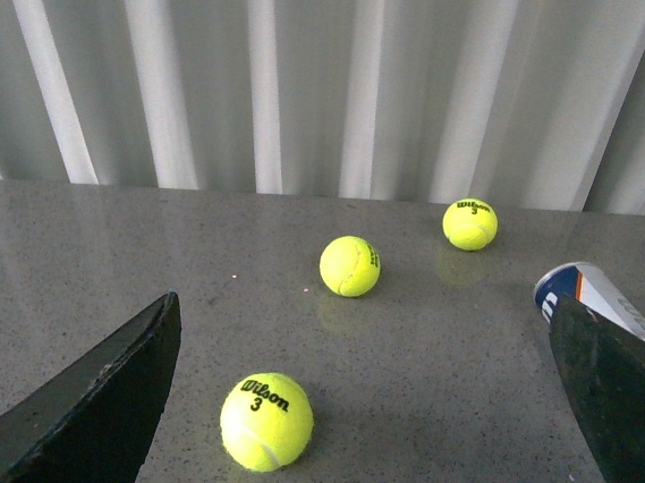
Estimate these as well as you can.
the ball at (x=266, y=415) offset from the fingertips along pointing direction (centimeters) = 12.5
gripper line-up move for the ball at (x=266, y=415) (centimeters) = left by 4.6, then down by 20.6
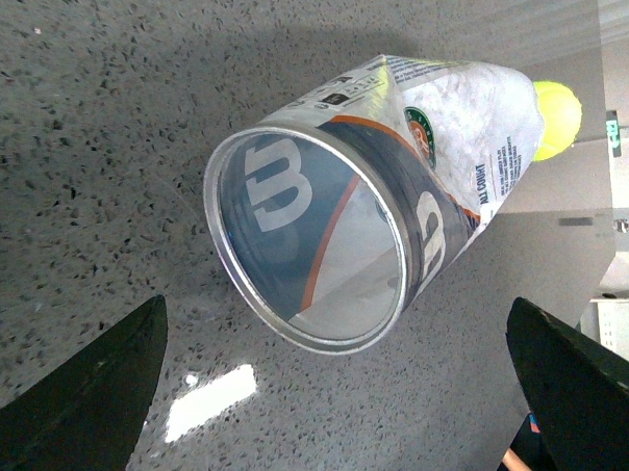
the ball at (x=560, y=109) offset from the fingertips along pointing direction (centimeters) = 25.3
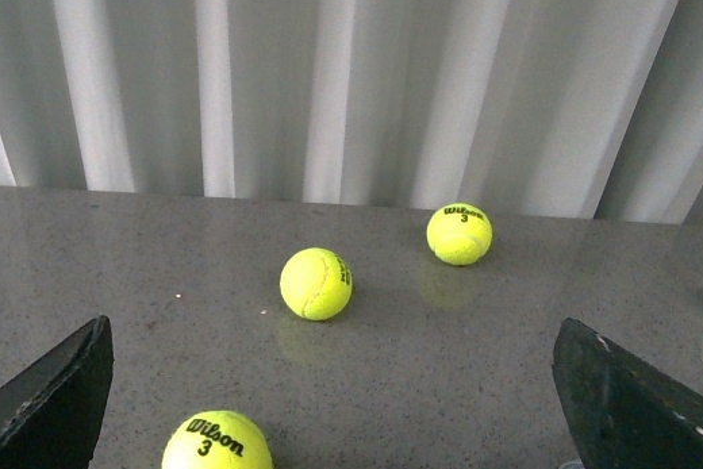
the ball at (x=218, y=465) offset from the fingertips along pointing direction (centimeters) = 12.4
